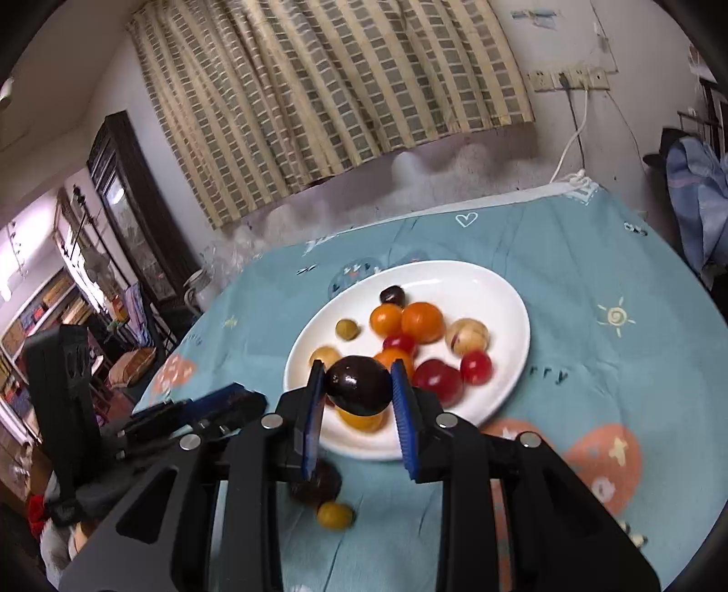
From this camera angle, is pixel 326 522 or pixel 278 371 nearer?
pixel 326 522

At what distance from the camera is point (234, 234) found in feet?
4.367

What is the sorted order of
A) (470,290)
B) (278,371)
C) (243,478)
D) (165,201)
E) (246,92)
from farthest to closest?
(165,201) > (246,92) > (278,371) > (470,290) > (243,478)

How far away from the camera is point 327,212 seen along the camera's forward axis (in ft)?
3.738

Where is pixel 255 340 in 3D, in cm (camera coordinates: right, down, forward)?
(-17.0, 7.0, 42.9)

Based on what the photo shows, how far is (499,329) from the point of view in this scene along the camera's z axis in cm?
24.4

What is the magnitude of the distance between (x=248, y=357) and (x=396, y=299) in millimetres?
243

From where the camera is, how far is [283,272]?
2.004 ft

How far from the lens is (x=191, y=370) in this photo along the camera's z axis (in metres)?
0.430

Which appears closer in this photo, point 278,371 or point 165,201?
point 278,371

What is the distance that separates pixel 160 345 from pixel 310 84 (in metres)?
1.847

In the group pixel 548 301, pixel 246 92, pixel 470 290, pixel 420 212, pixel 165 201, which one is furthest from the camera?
pixel 165 201

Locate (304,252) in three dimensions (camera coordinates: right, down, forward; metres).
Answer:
(-0.135, -0.110, 0.659)

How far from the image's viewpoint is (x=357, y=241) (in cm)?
56.3

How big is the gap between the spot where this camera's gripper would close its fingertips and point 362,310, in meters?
0.237

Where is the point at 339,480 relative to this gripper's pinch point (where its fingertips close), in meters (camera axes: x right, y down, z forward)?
(-0.018, 0.115, 0.066)

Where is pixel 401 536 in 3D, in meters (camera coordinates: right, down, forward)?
(0.029, 0.171, 0.144)

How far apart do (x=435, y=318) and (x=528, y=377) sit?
109 mm

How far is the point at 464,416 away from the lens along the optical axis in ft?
0.630

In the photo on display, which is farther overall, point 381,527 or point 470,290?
point 470,290

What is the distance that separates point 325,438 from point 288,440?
0.157 meters

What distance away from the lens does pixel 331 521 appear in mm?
156

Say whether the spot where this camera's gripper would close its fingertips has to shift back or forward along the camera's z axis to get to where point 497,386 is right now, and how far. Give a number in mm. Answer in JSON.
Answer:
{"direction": "forward", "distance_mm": 65}

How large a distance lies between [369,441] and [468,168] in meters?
0.960

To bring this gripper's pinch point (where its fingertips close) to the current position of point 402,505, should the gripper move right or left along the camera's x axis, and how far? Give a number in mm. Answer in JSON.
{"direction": "right", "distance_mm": 30}

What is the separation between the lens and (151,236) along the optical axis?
122.3 cm

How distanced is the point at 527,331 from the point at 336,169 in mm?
804
